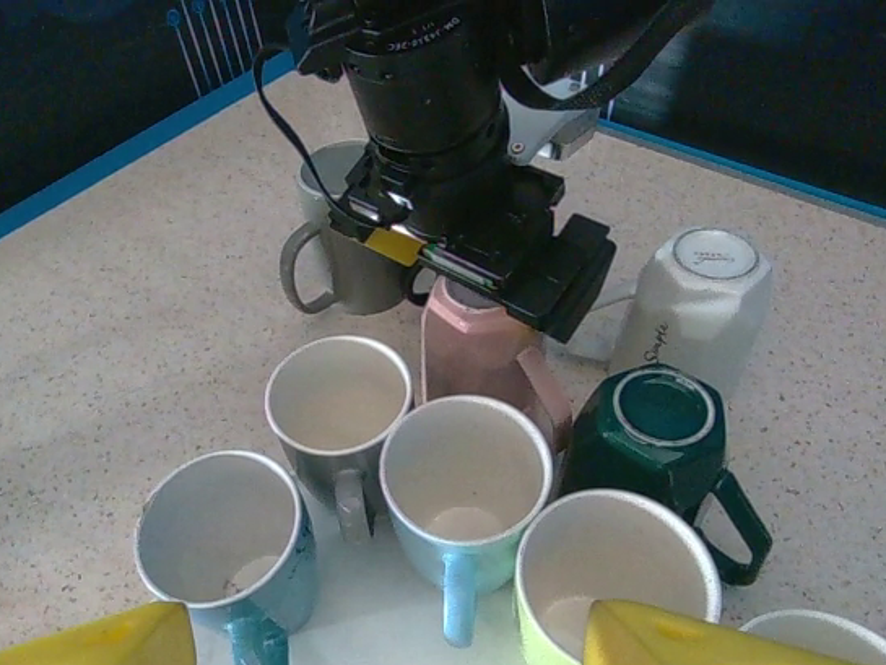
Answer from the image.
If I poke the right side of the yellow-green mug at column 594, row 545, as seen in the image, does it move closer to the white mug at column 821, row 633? No
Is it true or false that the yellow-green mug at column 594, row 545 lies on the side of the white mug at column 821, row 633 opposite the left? False
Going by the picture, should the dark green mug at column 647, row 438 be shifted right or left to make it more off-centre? Right
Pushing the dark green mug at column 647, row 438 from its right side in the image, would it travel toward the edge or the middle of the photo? The middle
